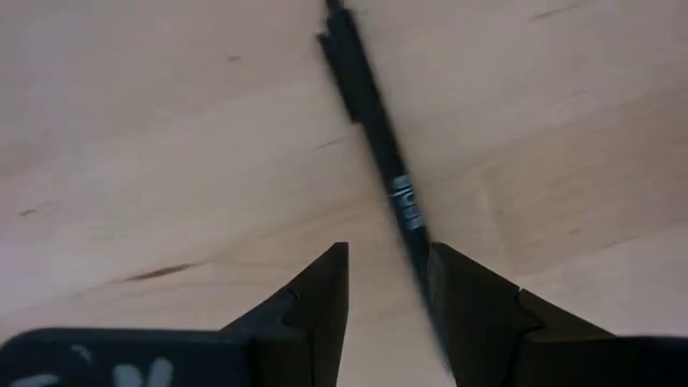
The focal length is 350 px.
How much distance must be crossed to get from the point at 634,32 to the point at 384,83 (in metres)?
0.09

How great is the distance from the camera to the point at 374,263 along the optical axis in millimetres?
129

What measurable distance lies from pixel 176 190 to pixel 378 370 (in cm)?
10.1

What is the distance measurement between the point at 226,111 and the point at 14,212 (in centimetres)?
8.6

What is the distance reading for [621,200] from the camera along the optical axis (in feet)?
0.42

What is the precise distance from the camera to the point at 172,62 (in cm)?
12.1

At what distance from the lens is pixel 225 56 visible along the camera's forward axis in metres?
0.12

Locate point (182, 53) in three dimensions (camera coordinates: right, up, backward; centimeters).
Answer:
(-5.8, 5.0, -12.1)

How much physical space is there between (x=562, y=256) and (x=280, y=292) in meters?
0.11

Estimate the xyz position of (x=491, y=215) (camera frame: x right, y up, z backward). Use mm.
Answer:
(53, -7, -127)

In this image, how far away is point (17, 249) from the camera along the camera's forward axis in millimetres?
127

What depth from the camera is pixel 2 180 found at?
12.4 centimetres

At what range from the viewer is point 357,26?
12.0 centimetres

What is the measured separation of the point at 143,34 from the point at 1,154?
67 mm

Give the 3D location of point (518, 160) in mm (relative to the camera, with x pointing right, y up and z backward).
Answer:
(62, 13, -125)

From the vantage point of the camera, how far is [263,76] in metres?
0.12

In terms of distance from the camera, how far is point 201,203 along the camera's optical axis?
126 mm

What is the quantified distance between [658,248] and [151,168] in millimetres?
189
